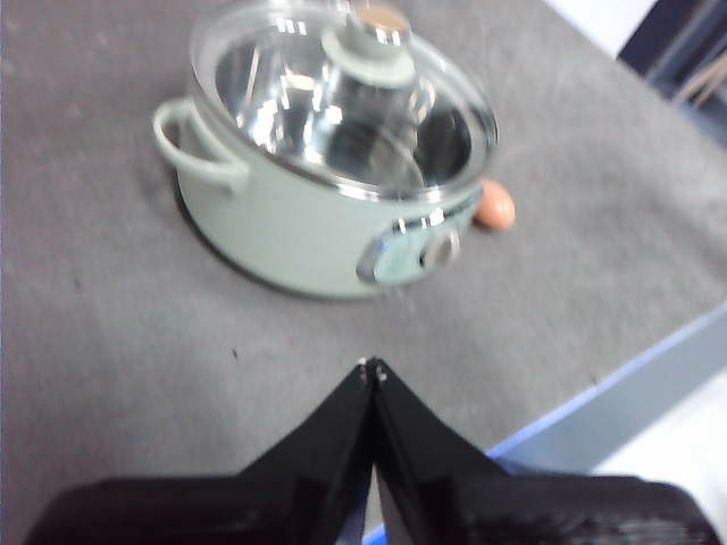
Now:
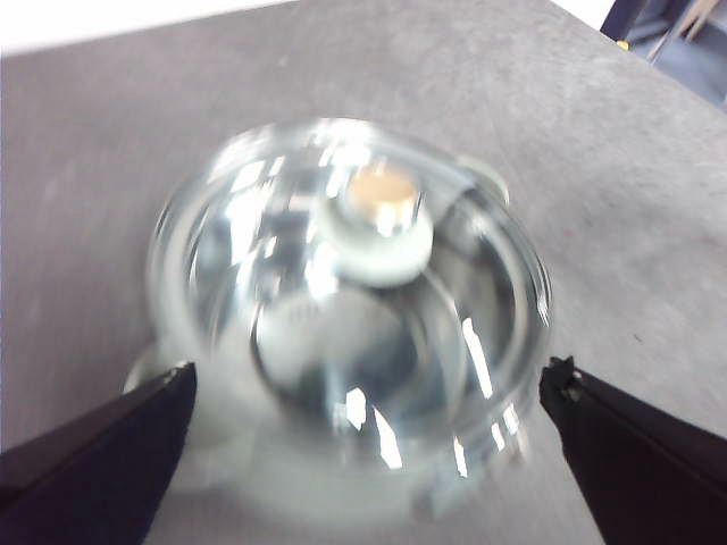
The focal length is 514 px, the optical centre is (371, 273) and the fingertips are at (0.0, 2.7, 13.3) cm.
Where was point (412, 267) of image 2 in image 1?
[393, 82]
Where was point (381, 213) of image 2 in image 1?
[378, 29]
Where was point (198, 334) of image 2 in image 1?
[221, 100]
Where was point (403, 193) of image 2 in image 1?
[396, 24]
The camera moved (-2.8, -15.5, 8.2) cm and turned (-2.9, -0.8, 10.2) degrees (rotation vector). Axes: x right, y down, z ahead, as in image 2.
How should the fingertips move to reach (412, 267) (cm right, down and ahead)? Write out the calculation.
Same point in image 1: (393, 82)
Lens distortion: small
With the camera's turn undone = (393, 82) rotated by (2.9, 0.8, -10.2) degrees = (363, 50)
Disparity in y = 50 − 267 = -217 px
Pixels from centre = 50 − 273 = -223 px
Depth = (focal length × move down − pixels from centre × move ahead) ÷ disparity = (514 × (-15.5) − (-223) × 8.2) ÷ (-217) = (-7967 − (-1828.6)) ÷ (-217) = -6138.4 ÷ (-217) = 28.3 cm
Right of the camera = (x − centre x) × depth ÷ focal length = (412 − 371) × 28.3 ÷ 514 = 2.3 cm
Down from the camera = (y − centre y) × depth ÷ focal length = (267 − 273) × 28.3 ÷ 514 = -0.3 cm
Offset = (right, down, depth) − fingertips = (2.3, -0.3, 28.3) − (0.0, 2.7, 13.3) = (2.3, -3.0, 15.0) cm
Would the fingertips close on that exact spot? no
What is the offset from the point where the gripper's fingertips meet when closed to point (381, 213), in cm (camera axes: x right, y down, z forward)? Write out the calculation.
Same point in image 1: (378, 29)
Lens distortion: small
With the camera's turn undone = (378, 29) rotated by (2.9, 0.8, -10.2) degrees = (339, -1)
Disparity in y = -1 − 213 = -214 px
Pixels from centre = -1 − 273 = -274 px
Depth = (focal length × move down − pixels from centre × move ahead) ÷ disparity = (514 × (-15.5) − (-274) × 8.2) ÷ (-214) = (-7967 − (-2246.8)) ÷ (-214) = -5720.2 ÷ (-214) = 26.7 cm
Right of the camera = (x − centre x) × depth ÷ focal length = (381 − 371) × 26.7 ÷ 514 = 0.5 cm
Down from the camera = (y − centre y) × depth ÷ focal length = (213 − 273) × 26.7 ÷ 514 = -3.1 cm
Offset = (right, down, depth) − fingertips = (0.5, -3.1, 26.7) − (0.0, 2.7, 13.3) = (0.5, -5.8, 13.4) cm
Would the fingertips close on that exact spot? no
